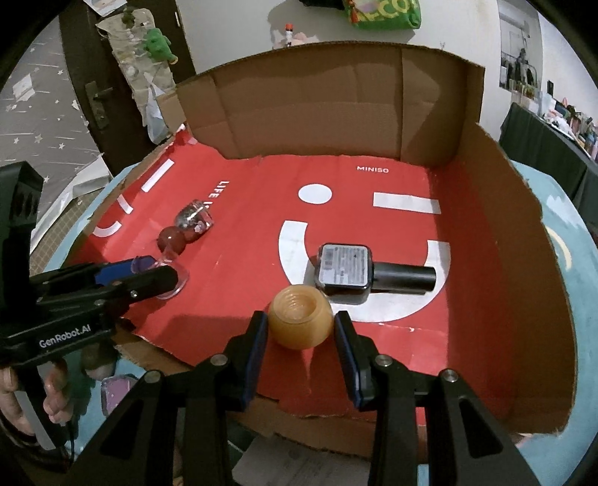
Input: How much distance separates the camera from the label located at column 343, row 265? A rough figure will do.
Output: Approximately 13 centimetres.
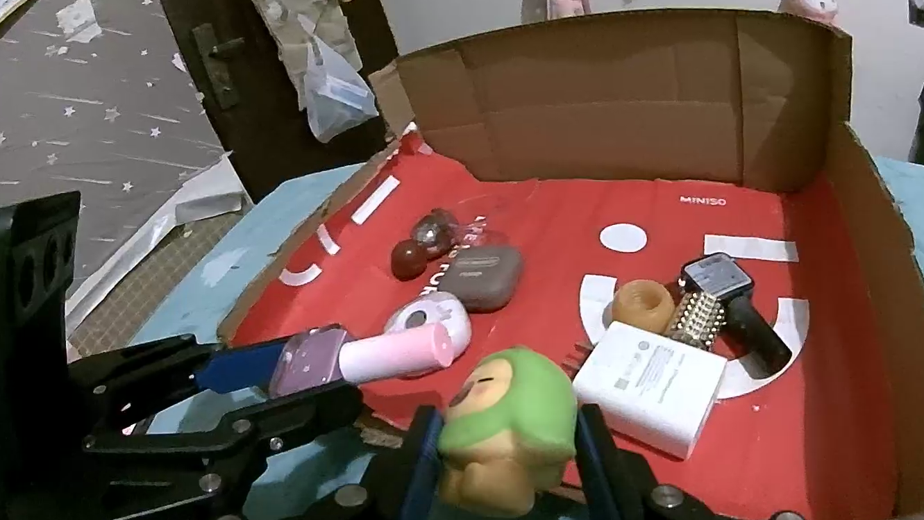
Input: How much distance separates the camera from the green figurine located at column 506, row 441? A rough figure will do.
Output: Approximately 10 centimetres.
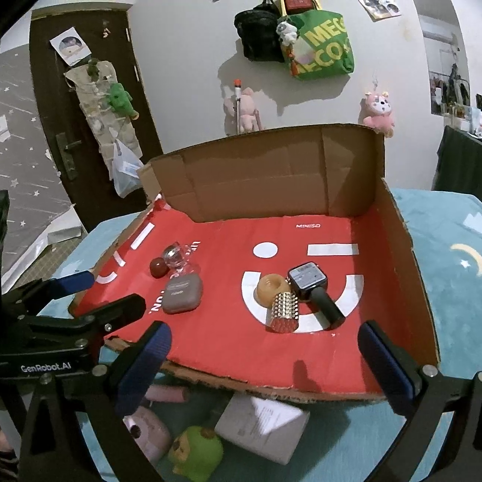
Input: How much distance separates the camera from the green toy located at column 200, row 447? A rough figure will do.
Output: Approximately 11 centimetres.
